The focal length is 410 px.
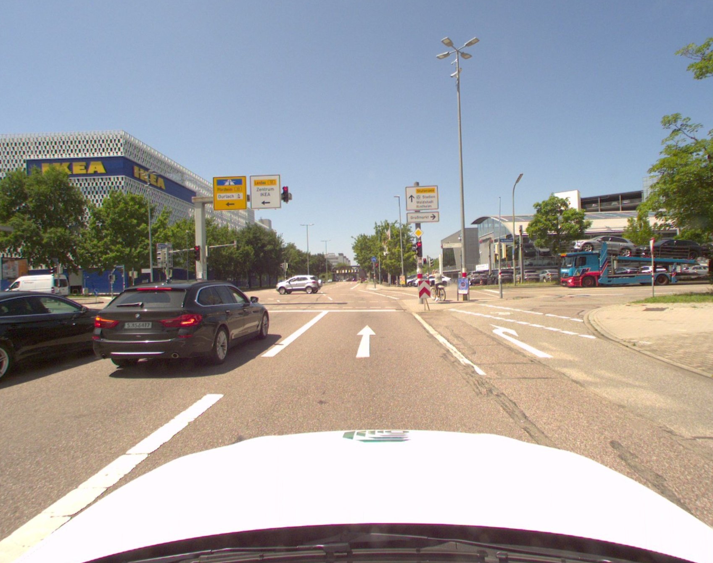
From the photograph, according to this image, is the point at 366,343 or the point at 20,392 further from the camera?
the point at 366,343

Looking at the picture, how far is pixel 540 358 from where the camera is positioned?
755 cm

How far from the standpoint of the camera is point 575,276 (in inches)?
1242

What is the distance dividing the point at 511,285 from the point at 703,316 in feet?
79.7

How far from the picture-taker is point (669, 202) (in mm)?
19422

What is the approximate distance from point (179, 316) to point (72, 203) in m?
68.6

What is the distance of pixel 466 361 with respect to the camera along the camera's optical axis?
742 centimetres

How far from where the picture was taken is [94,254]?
6372cm

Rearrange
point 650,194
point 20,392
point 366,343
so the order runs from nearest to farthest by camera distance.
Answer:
point 20,392
point 366,343
point 650,194

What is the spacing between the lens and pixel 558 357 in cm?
758

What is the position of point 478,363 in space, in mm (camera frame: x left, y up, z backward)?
(-2183, -1437, -7185)

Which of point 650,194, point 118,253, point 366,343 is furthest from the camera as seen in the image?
point 118,253

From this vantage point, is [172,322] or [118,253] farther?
[118,253]

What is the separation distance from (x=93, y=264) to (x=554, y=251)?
203 ft

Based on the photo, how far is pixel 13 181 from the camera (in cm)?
5898

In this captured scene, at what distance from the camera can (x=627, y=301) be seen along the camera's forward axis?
1915 centimetres

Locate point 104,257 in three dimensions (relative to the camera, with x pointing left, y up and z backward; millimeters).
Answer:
(34045, 3214, -56367)

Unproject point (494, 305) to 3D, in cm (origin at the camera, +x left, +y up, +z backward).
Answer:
(-659, -111, -1918)

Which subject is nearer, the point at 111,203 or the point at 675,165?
the point at 675,165

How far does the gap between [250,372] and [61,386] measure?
2582mm

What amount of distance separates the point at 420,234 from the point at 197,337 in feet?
52.4

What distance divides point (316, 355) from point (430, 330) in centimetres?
446

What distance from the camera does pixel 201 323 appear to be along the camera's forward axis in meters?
6.71
